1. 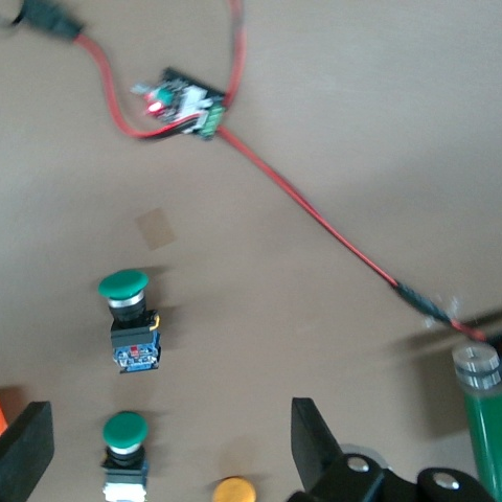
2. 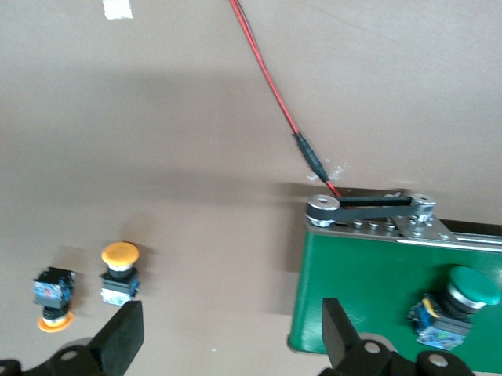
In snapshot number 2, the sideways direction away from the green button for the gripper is left.
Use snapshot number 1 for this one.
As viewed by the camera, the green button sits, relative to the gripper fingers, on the left.
